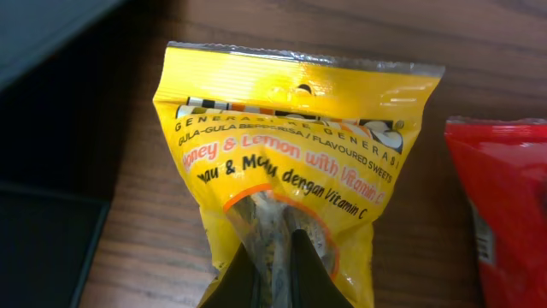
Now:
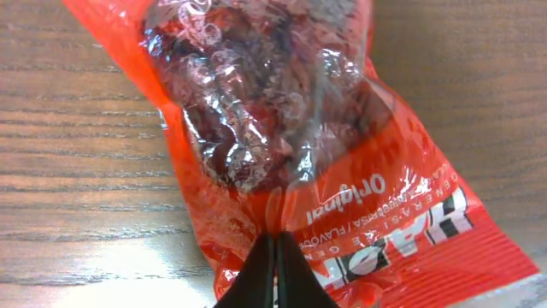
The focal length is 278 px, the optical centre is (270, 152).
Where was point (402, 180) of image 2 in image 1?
out of view
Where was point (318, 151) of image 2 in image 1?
out of view
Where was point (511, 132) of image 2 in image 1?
out of view
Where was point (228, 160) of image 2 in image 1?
out of view
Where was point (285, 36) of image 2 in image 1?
out of view
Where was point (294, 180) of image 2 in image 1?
out of view
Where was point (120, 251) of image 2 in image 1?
out of view
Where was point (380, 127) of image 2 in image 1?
out of view
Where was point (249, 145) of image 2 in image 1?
out of view
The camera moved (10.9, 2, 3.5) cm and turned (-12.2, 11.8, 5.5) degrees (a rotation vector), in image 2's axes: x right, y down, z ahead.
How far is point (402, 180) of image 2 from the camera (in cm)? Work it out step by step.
Match in image 1: out of view, so can't triangulate
Depth ≈ 11.0 cm
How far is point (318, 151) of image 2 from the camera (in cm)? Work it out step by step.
Match in image 1: out of view, so can't triangulate
Depth ≈ 11.3 cm
